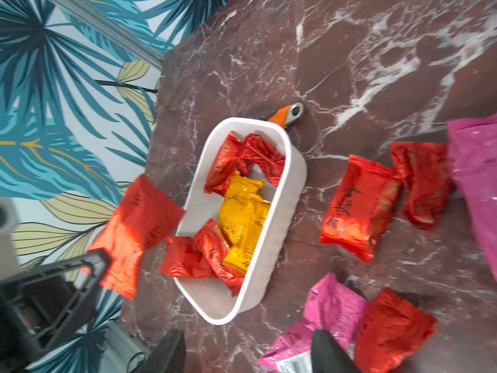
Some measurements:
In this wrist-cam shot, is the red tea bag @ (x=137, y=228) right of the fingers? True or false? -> False.
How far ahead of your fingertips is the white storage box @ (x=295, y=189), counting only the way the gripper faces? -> 20.5cm.
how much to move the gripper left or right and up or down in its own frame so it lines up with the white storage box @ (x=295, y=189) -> 5.8cm right; 2.3cm down.
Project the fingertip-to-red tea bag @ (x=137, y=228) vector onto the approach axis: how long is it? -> 10.8cm.
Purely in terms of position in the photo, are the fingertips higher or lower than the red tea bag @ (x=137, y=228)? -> Lower.
